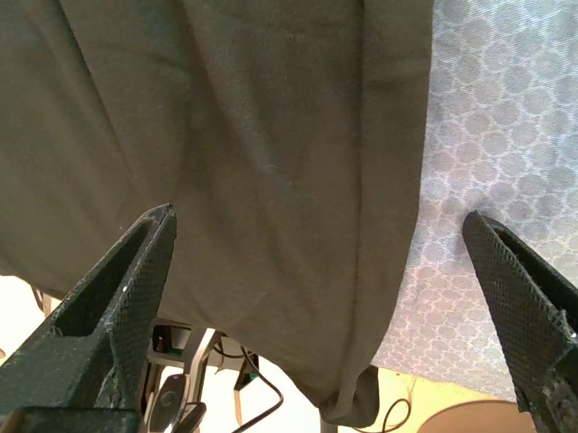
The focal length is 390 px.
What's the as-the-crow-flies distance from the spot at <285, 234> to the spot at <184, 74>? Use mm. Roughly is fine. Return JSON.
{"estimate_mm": 69}
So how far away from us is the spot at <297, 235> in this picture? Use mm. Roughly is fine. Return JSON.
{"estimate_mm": 150}
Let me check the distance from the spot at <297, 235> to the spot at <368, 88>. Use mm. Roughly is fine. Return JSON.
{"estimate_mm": 61}
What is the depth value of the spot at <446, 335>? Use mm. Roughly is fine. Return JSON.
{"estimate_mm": 153}
